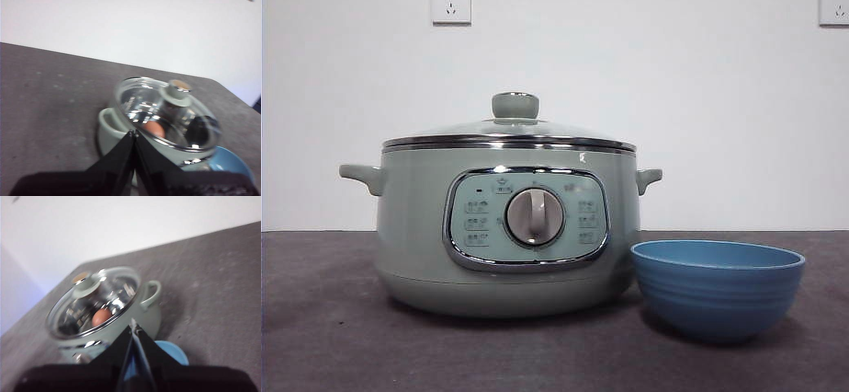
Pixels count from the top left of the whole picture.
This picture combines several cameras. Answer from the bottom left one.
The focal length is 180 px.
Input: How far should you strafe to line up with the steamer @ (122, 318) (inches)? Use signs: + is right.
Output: -0.8
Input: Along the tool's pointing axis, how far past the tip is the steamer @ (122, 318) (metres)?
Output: 0.178
